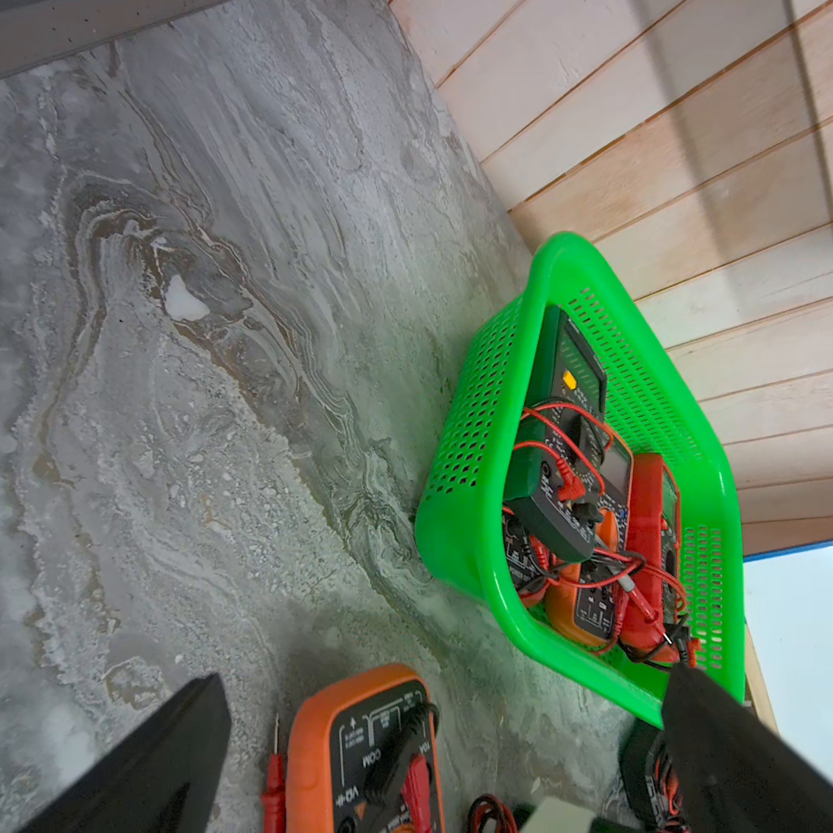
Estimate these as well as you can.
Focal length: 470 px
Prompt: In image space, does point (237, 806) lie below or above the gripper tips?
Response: Below.

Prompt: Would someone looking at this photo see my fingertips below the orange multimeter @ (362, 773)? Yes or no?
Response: No.

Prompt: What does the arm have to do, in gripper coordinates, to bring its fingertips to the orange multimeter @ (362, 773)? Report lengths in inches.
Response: left: 1.4; down: 5.1; forward: 2.2

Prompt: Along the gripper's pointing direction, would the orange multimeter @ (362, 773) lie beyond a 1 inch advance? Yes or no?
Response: Yes.

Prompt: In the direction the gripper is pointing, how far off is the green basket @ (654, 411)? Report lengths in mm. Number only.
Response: 334

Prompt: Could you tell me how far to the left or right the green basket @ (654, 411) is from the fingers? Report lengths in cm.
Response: right: 19.6

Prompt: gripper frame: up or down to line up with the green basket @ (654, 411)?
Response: down

